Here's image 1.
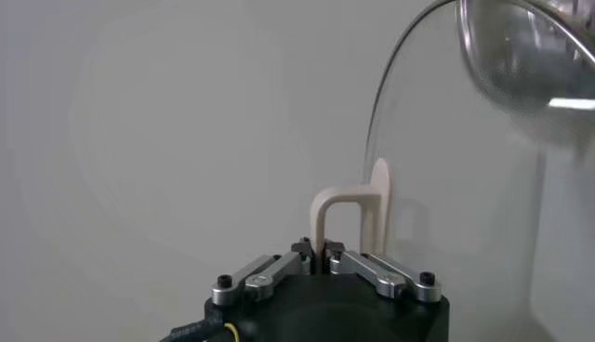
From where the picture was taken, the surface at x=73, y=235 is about 680 mm away.
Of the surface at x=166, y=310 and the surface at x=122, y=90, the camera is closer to the surface at x=122, y=90.
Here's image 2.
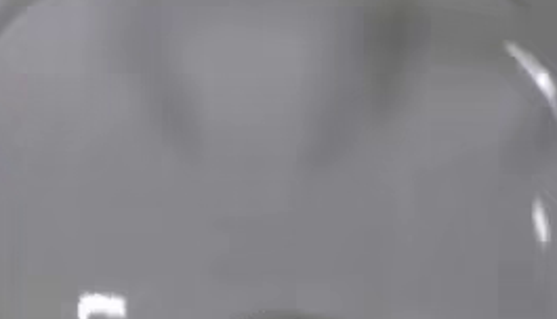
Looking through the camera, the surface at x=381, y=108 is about 325 mm away.
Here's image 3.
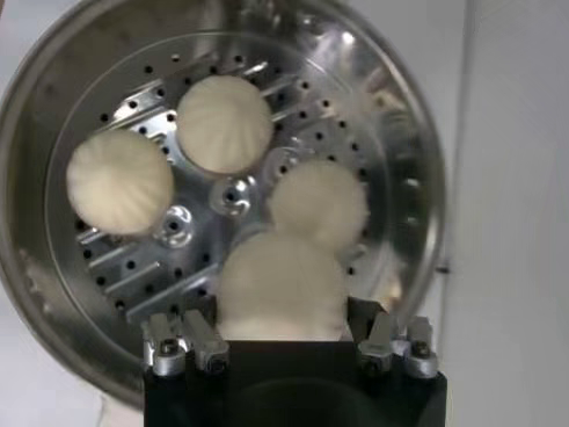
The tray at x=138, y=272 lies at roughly 291 mm from the camera.
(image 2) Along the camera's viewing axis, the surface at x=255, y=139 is 323 mm out.
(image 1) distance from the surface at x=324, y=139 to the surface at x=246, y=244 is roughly 272 mm
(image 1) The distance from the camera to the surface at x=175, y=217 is 639 mm.
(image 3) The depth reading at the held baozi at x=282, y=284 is 220 mm.
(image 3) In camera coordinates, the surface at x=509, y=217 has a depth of 438 mm.
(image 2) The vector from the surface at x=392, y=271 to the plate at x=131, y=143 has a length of 136 mm.
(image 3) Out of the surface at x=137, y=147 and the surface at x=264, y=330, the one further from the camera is the surface at x=137, y=147.
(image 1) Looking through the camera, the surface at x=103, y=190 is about 645 mm away.
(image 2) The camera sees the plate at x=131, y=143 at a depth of 318 mm.
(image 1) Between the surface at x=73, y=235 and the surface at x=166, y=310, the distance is 269 mm.
